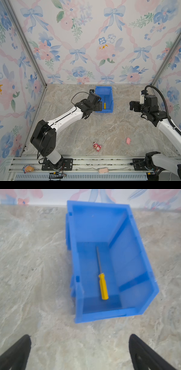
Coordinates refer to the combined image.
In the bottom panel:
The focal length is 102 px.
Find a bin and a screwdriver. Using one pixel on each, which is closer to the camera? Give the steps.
Bin: pixel (133, 254), depth ≈ 22.6 cm
Screwdriver: pixel (102, 284), depth ≈ 28.0 cm
Comparison: 22.6 < 28.0
Closer to the camera: bin
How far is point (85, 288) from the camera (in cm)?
28.2
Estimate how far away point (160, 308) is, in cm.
30.0
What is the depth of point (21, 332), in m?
0.232
